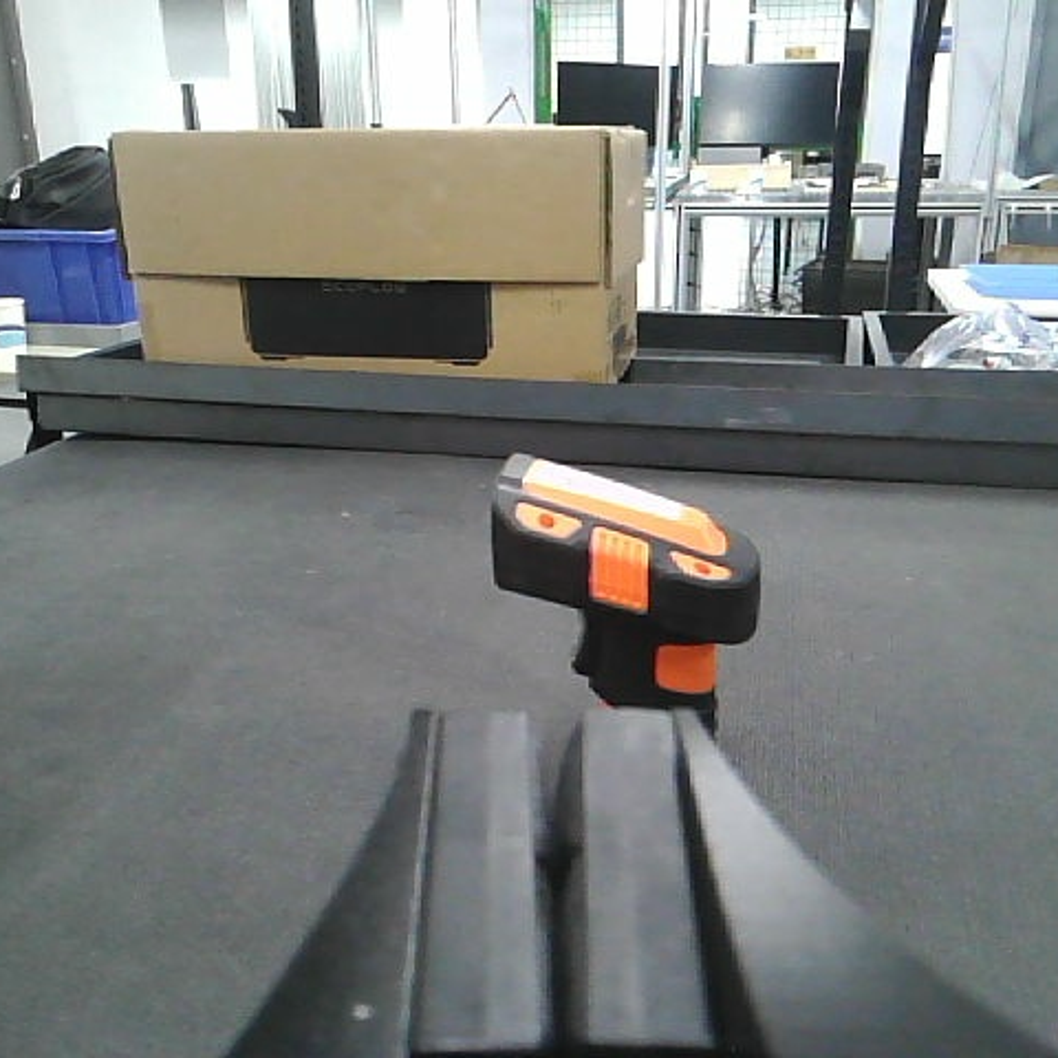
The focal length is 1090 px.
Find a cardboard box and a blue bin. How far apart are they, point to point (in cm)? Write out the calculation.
Cardboard box: pixel (413, 252), depth ~ 101.5 cm
Blue bin: pixel (65, 274), depth ~ 180.7 cm
Offset in the image plane ~ 68.5 cm
Depth offset = 180.7 - 101.5 = 79.2 cm
Straight-line distance = sqrt(offset in the image plane**2 + depth offset**2) = sqrt(68.5**2 + 79.2**2) = 104.7 cm
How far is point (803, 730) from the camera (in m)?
0.576
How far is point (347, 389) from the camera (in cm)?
104.8
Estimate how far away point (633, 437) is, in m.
1.001
